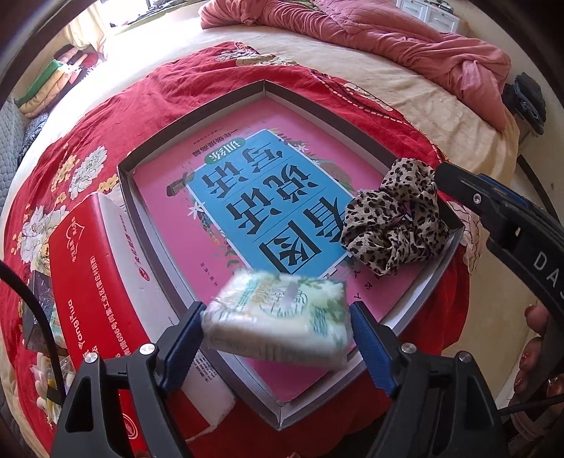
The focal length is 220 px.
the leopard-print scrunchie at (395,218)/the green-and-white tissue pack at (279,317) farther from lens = leopard-print scrunchie
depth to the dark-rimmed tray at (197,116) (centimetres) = 22.4
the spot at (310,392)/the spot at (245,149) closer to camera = spot at (310,392)
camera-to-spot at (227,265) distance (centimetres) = 17.5
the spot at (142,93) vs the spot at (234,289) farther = spot at (142,93)
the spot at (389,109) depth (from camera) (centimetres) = 23.4
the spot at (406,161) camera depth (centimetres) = 15.4
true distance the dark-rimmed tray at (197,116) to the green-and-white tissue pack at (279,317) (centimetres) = 25.6
